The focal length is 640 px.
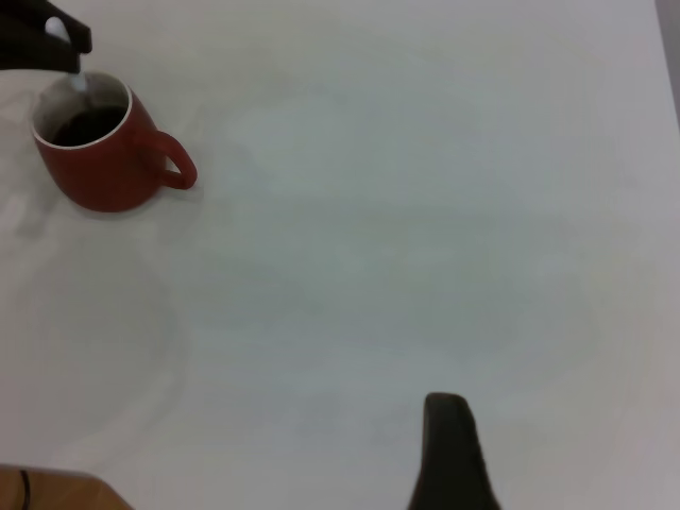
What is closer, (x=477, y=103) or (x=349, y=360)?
(x=349, y=360)

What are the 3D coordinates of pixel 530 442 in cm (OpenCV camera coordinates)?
(14.5, 13.4, 47.9)

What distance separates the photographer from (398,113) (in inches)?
24.69

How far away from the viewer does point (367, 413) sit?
1.610 feet

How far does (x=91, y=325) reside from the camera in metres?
0.53

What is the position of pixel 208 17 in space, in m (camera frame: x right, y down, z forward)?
(-0.133, -0.258, 0.690)

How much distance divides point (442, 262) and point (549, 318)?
9.7cm

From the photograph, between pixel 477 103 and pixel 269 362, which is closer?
pixel 269 362

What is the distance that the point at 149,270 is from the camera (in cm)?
55.2

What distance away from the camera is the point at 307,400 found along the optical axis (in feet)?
1.63

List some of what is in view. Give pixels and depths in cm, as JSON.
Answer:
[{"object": "cup", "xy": [101, 175], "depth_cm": 53.4}]

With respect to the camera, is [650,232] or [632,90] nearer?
[650,232]

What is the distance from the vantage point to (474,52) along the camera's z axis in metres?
0.66

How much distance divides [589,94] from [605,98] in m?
0.01

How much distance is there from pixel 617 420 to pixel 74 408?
409mm

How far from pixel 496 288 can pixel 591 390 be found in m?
0.11

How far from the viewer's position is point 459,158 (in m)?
0.60

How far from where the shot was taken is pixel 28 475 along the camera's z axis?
0.48 m
